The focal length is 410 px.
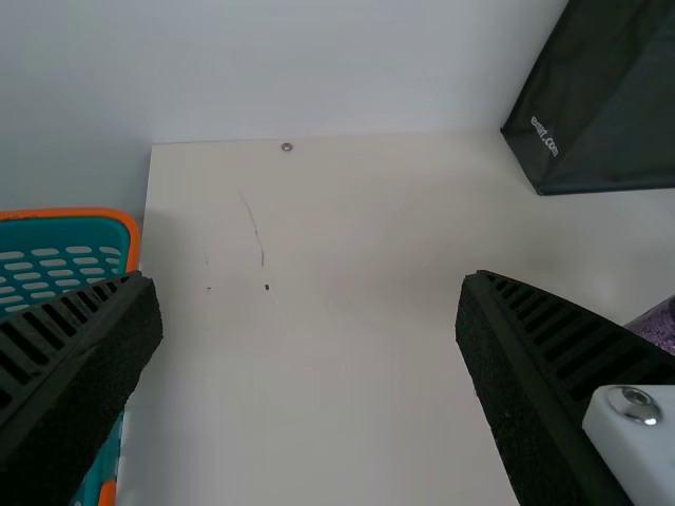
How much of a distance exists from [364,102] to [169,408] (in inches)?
16.05

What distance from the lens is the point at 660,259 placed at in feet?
1.60

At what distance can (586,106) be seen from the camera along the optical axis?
44.9 centimetres

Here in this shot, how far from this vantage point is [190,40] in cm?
42.4

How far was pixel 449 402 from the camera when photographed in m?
0.37

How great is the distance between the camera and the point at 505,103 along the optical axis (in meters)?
0.57

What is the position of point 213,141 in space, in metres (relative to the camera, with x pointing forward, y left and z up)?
(0.531, 0.161, 0.136)

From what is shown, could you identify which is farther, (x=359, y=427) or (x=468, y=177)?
(x=468, y=177)

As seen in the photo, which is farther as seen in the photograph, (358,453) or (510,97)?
(510,97)

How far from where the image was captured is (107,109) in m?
0.47

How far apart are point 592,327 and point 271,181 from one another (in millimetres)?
449

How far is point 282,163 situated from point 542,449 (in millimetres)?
483

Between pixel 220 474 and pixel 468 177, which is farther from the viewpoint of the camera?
pixel 468 177

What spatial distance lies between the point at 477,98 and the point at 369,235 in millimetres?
253

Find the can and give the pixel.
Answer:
(658, 328)

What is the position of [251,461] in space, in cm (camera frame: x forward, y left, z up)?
(33.1, 7.0, -17.4)

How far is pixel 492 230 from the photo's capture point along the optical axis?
0.49 metres

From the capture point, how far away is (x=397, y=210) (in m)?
0.49
